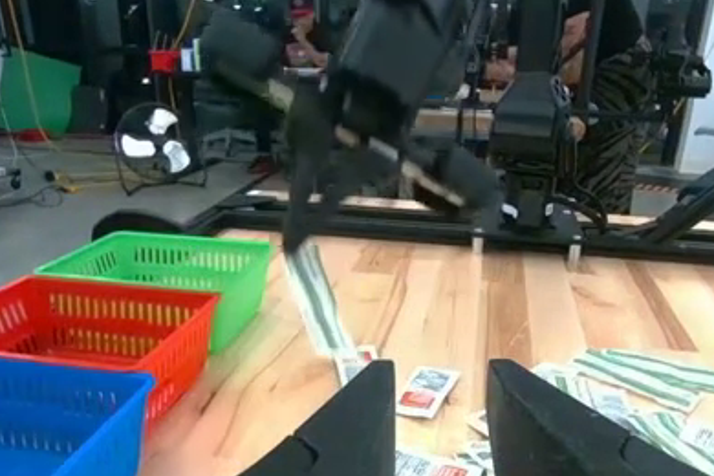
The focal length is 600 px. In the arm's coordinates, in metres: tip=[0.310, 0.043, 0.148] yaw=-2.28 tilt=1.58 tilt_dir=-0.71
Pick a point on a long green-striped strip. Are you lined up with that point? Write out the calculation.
Long green-striped strip: at (608, 372)
Going straight down, the gripper lands: below the image
Gap right in the image ≈ 0.146 m
Gap up in the image ≈ 0.292 m
Image right, in the arm's axes = (cos(yaw), sin(yaw)) = (cos(-2.28), sin(-2.28)) = (-0.651, -0.759)
Image up, in the arm's axes = (-sin(yaw), cos(yaw)) = (0.759, -0.651)
Move = gap right · image right + gap up · image up = 0.146 · (-0.651, -0.759) + 0.292 · (0.759, -0.651) = (0.127, -0.301) m
New position = tip + move = (0.310, 0.043) + (0.127, -0.301) = (0.437, -0.258) m
Distance to move = √(0.127² + (-0.301)²) = 0.327 m
Lined up (within 0.02 m)? 0.327 ≥ 0.02, so no
